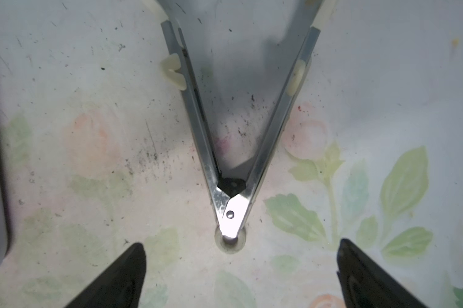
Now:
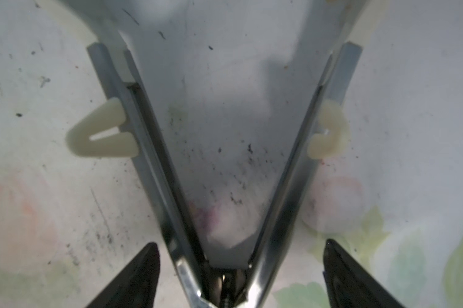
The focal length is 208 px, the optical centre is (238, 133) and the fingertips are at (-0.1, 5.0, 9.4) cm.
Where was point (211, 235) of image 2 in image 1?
[224, 156]
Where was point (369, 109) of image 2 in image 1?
[331, 74]
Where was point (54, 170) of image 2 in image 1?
[122, 107]
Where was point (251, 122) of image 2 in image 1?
[254, 80]
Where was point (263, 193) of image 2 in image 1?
[259, 128]
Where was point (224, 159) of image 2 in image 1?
[235, 104]
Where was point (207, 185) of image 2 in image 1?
[223, 122]
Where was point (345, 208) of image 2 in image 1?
[314, 142]
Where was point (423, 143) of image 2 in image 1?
[366, 99]
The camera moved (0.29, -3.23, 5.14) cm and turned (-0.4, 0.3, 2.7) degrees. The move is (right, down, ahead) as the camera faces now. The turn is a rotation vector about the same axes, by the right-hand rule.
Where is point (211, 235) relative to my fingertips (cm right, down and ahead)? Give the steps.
In image 1: (224, 156)
Lens distortion: small
Corrected for the turn = (224, 156) rotated by (0.4, -0.3, -2.7) degrees = (224, 155)
Shift in y = 155 − 235 = -80 px
Pixels from centre = 155 − 133 = 22 px
Depth = (focal length × move down − pixels from centre × move ahead) ÷ shift = (208 × (-3.23) − 22 × 5.14) ÷ (-80) = (-671.84 − 113.08) ÷ (-80) = -784.92 ÷ (-80) = 9.8 cm
Right of the camera ≈ -1.2 cm
Down from the camera ≈ 4.5 cm
From the fingertips = (right, down, depth) − fingertips = (-1.2, 4.5, 9.8) − (-0.1, 5.0, 9.4) = (-1.1, -0.5, 0.4) cm
Between the fingers? maybe
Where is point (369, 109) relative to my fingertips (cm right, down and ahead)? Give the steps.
In image 1: (331, 74)
Lens distortion: small
Corrected for the turn = (331, 74) rotated by (0.4, -0.3, -2.7) degrees = (327, 68)
Shift in x = 327 − 369 = -42 px
Pixels from centre = 327 − 238 = 89 px
Depth = (focal length × move right − pixels from centre × move ahead) ÷ shift = (208 × 0.29 − 89 × 5.14) ÷ (-42) = (60.32 − 457.46) ÷ (-42) = -397.14 ÷ (-42) = 9.5 cm
Right of the camera = (x − centre x) × depth ÷ focal length = (369 − 238) × 9.5 ÷ 208 = 6.0 cm
Down from the camera = (y − centre y) × depth ÷ focal length = (109 − 133) × 9.5 ÷ 208 = -1.1 cm
From the fingertips = (right, down, depth) − fingertips = (6.0, -1.1, 9.5) − (-0.1, 5.0, 9.4) = (6.1, -6.1, 0.1) cm
Between the fingers? no
